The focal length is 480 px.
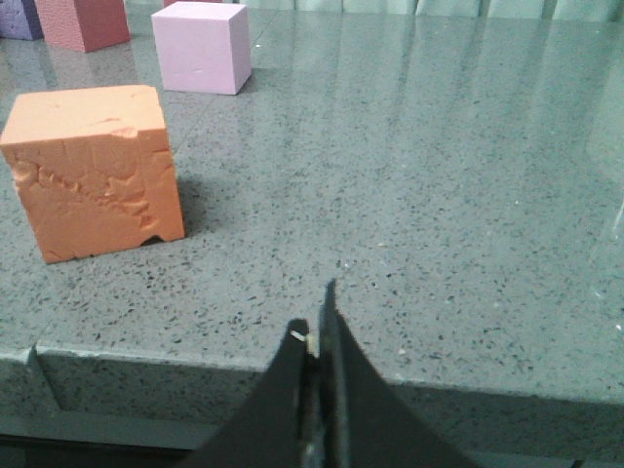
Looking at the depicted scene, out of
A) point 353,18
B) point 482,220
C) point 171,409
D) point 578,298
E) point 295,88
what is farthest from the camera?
point 353,18

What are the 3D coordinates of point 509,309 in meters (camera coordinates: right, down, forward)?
(0.084, 0.036, 0.203)

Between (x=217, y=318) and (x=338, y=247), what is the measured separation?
71mm

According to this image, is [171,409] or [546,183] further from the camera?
[546,183]

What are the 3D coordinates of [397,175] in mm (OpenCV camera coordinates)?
(54, -29, 296)

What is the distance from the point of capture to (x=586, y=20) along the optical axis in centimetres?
67.3

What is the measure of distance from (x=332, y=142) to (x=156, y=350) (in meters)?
0.199

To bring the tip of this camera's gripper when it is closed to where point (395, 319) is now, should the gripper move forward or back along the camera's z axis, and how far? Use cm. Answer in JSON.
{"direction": "forward", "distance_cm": 8.0}

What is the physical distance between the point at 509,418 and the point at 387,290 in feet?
0.218

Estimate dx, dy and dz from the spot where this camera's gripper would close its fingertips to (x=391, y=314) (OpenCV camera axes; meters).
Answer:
(0.031, 0.006, 0.082)

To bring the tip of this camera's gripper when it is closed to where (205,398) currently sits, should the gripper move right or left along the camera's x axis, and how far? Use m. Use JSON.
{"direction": "left", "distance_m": 0.042}

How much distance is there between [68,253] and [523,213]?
23.2 cm

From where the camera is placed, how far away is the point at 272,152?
1.047 feet

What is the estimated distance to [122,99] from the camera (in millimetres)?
231

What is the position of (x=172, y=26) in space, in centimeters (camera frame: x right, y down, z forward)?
(-10.7, -15.4, 38.0)

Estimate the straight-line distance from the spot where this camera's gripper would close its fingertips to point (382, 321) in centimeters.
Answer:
8.4

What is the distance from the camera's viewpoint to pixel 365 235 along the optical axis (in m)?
0.244

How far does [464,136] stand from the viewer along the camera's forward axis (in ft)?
1.133

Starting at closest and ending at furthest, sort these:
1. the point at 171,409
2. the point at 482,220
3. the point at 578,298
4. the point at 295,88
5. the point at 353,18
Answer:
the point at 171,409 < the point at 578,298 < the point at 482,220 < the point at 295,88 < the point at 353,18

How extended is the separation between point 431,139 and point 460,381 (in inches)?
8.16

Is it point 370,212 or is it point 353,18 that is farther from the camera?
point 353,18

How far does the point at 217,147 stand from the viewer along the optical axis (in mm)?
324

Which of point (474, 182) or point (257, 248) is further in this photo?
point (474, 182)

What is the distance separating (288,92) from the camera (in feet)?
1.362

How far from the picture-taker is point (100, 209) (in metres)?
0.215

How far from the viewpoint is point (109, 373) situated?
18.1 cm

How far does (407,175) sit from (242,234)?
11.4 cm
